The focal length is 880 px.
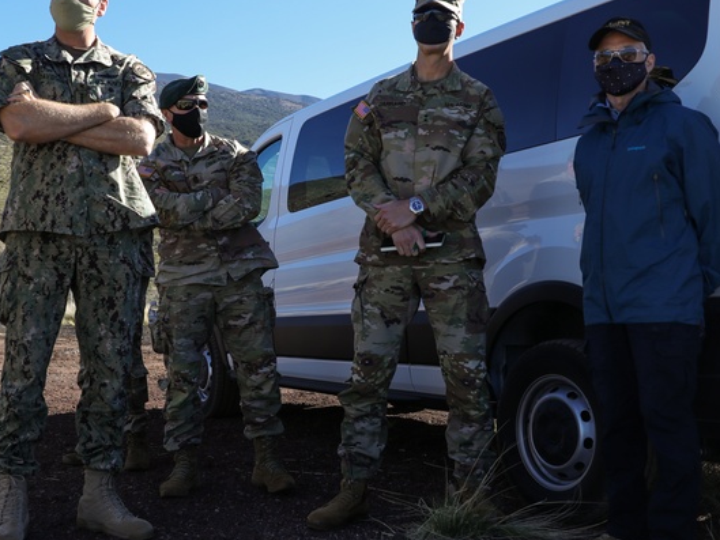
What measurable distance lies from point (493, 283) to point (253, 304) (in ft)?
3.98

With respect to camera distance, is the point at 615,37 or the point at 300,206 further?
the point at 300,206

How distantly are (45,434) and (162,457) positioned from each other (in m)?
1.01

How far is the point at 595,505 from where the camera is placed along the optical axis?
11.3 ft

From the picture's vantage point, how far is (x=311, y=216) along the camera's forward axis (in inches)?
213

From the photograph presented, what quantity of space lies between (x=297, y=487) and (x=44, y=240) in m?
1.82

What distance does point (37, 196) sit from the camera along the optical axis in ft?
10.9

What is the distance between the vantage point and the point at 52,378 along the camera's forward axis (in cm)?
965

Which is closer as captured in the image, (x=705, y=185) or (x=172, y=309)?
(x=705, y=185)

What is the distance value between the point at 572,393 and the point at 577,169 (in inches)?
35.4

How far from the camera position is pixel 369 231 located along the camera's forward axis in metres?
3.73

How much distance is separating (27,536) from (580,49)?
3.00 meters

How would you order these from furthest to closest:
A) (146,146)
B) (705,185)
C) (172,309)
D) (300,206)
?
1. (300,206)
2. (172,309)
3. (146,146)
4. (705,185)

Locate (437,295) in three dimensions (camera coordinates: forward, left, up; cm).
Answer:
(358, -31, -10)

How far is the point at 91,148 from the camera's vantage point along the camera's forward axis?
11.1 feet

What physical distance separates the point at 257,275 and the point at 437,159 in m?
1.22

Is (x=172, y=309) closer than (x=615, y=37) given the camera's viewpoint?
No

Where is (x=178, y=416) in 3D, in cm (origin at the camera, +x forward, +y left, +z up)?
(421, 88, -71)

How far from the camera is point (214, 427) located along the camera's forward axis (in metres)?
6.06

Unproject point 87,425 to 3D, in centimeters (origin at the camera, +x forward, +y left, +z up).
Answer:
(341, 107, -61)

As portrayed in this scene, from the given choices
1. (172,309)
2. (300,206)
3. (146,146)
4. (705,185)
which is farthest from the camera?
(300,206)

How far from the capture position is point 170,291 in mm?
4421

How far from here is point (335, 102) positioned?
17.8 feet
